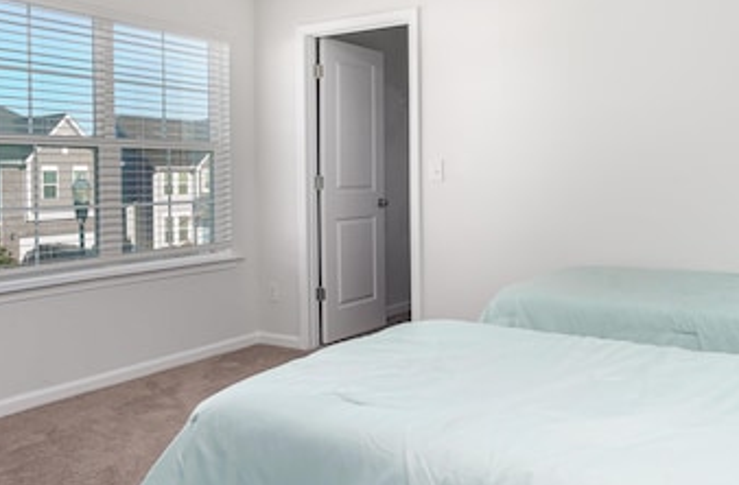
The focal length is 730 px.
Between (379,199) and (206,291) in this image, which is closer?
(206,291)

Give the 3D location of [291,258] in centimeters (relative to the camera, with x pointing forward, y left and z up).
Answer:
(469, 51, -10)

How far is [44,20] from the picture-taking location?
3.42 m

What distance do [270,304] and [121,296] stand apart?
3.80ft

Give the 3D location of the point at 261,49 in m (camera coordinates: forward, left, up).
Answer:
(4.66, 0.72, 1.28)

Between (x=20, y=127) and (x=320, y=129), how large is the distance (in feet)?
6.14

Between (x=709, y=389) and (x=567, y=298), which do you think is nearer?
(x=709, y=389)

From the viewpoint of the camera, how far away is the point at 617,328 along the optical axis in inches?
105

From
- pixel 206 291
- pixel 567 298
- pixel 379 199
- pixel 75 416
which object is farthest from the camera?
pixel 379 199

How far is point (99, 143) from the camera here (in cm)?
372

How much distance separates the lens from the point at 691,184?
3413 millimetres

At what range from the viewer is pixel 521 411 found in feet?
4.92

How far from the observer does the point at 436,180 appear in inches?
161

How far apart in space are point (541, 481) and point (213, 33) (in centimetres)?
373

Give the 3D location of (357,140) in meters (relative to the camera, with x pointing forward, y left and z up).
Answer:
(5.00, 0.09, 0.71)

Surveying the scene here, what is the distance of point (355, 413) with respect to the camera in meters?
1.50

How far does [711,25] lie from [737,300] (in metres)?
1.35

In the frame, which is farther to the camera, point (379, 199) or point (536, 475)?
point (379, 199)

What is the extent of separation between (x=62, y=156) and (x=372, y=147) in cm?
228

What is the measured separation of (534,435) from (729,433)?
343 millimetres

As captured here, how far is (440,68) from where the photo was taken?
13.2 ft

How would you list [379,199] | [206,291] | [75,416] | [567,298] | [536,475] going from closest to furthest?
[536,475], [567,298], [75,416], [206,291], [379,199]

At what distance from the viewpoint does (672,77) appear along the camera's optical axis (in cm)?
341
